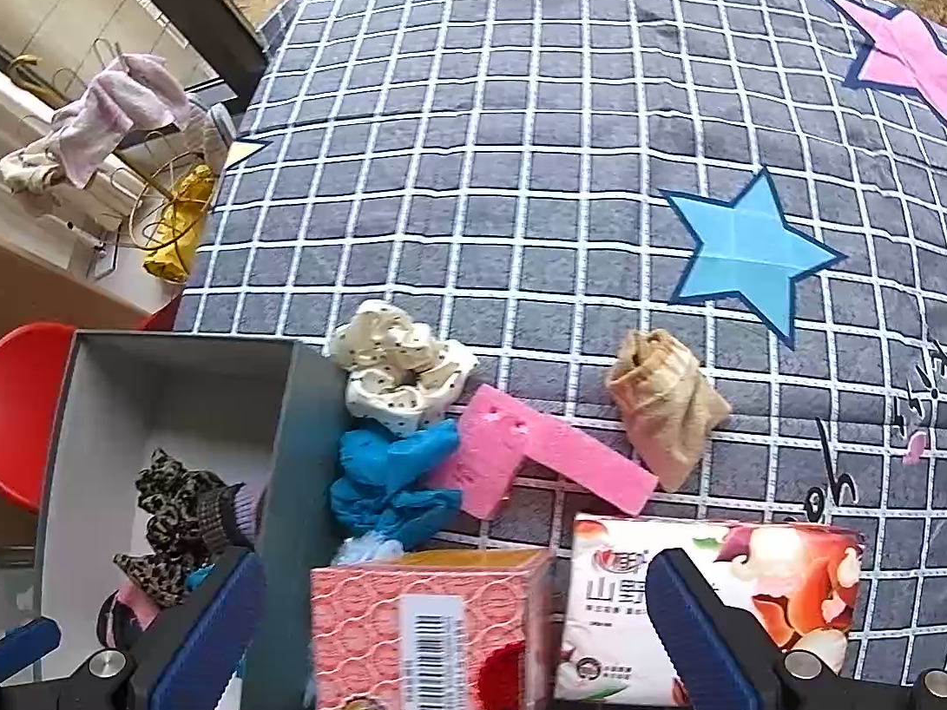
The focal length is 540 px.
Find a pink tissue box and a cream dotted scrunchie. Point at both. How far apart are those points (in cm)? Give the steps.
Pink tissue box: pixel (432, 660), depth ~ 16.2 cm
Cream dotted scrunchie: pixel (402, 370), depth ~ 31.6 cm
Difference in the image plane ~ 10.8 cm
Depth difference = 31.6 - 16.2 = 15.4 cm
Total distance = sqrt(difference in the image plane**2 + depth difference**2) = sqrt(10.8**2 + 15.4**2) = 18.8 cm
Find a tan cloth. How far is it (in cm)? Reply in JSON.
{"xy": [671, 396], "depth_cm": 25.5}
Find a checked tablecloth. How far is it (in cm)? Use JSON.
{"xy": [536, 161], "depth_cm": 35.1}
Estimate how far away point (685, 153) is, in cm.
32.5
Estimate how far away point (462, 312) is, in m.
0.34
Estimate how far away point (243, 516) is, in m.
0.30
